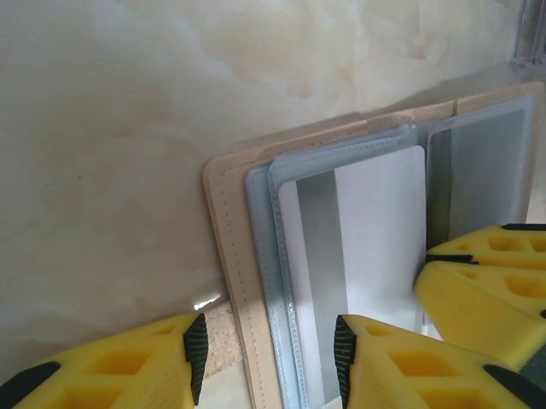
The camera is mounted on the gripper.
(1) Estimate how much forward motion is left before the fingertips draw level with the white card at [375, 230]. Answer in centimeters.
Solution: 2.7 cm
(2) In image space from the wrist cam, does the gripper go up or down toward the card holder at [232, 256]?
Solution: up
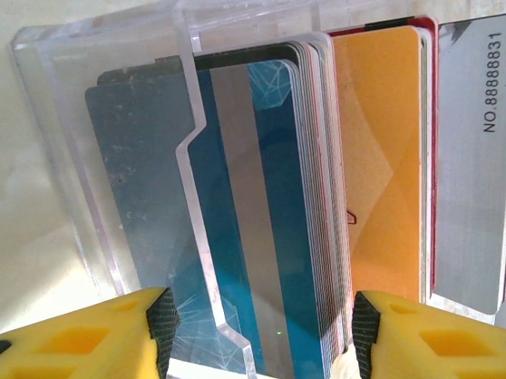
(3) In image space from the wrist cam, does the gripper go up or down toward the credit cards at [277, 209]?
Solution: up
